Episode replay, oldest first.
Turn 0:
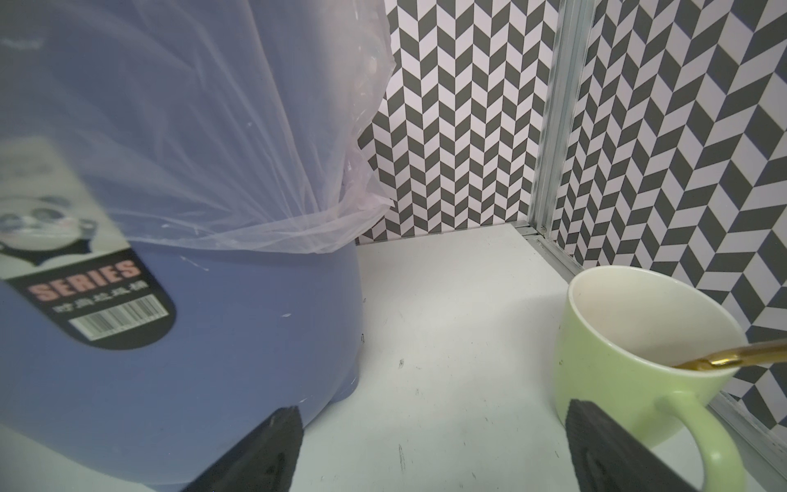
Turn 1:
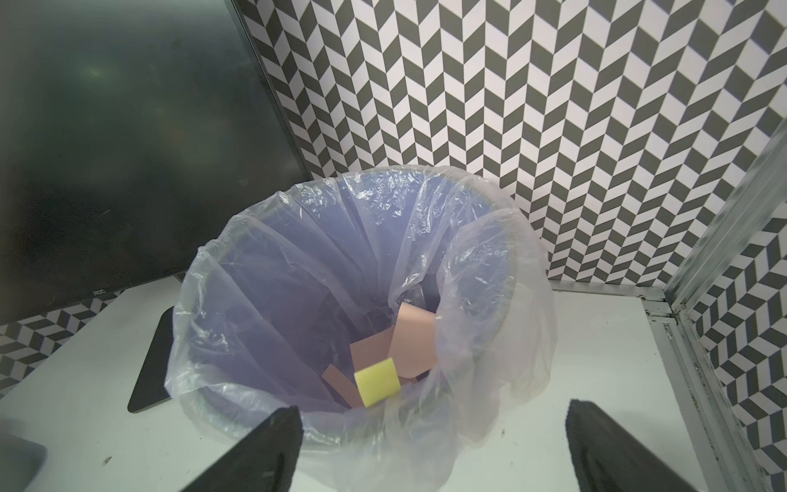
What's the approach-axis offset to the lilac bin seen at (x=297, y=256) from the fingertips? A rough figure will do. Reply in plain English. 19 centimetres ahead.
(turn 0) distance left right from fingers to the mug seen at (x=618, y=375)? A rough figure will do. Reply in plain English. For the mug seen at (x=618, y=375): 11 centimetres right.
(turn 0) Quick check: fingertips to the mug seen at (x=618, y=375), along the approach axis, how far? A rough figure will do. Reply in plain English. About 4 centimetres, forward only.
